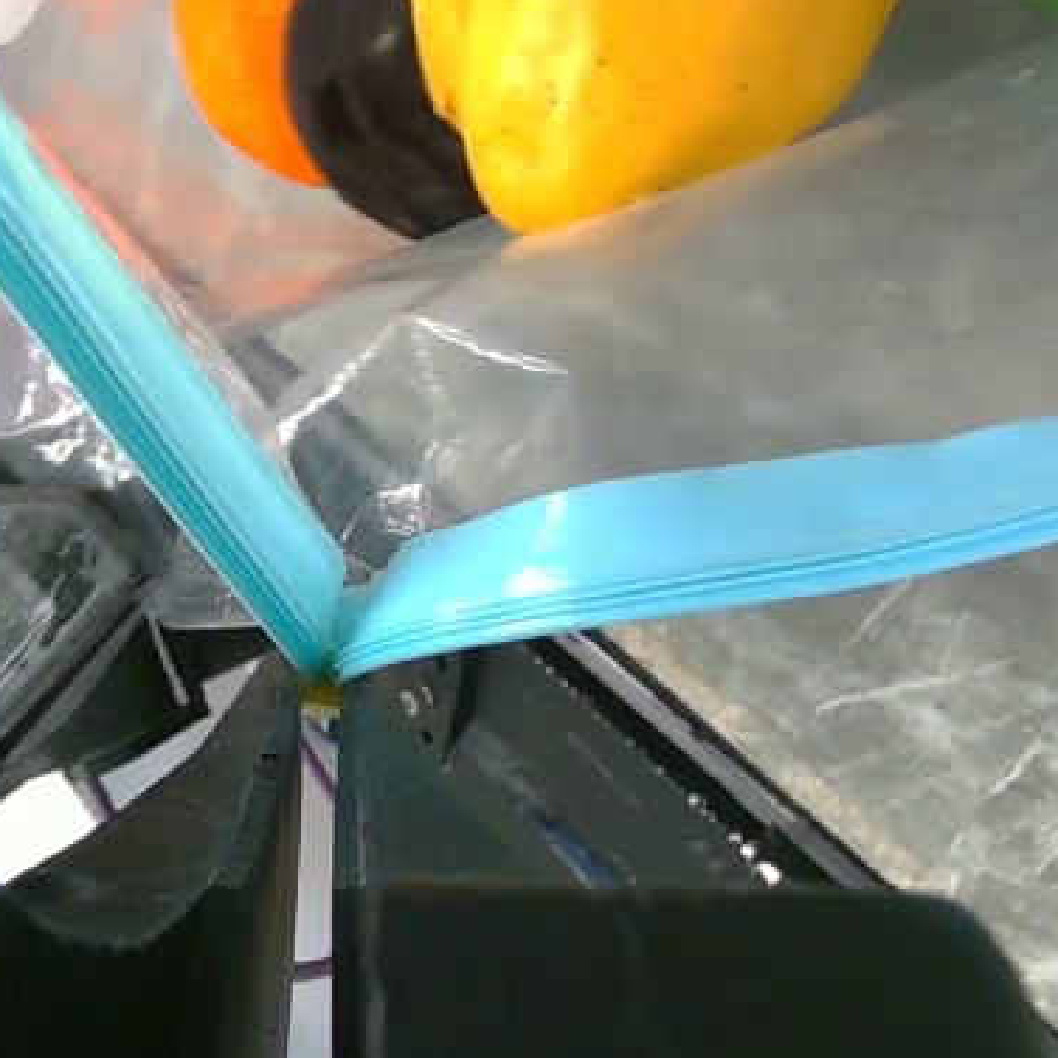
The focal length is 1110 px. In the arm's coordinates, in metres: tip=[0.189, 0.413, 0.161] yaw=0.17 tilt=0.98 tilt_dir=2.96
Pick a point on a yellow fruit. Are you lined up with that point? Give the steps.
Yellow fruit: at (654, 15)
Where the gripper would land if lowered vertically: (940, 403)
Error right in the picture: about -0.021 m
Error up in the picture: about 0.075 m
Picture right, in the arm's axes = (cos(yaw), sin(yaw)) = (cos(0.17), sin(0.17)) = (0.986, 0.169)
Picture up, in the arm's axes = (-sin(yaw), cos(yaw)) = (-0.169, 0.986)
Move = error right * picture right + error up * picture up = -0.021 * (0.986, 0.169) + 0.075 * (-0.169, 0.986) = (-0.033, 0.070) m
New position = tip + move = (0.189, 0.413) + (-0.033, 0.070) = (0.156, 0.483) m
Distance to move = sqrt((-0.033)^2 + 0.070^2) = 0.077 m
Lined up (within 0.02 m)? 0.077 >= 0.02, so no
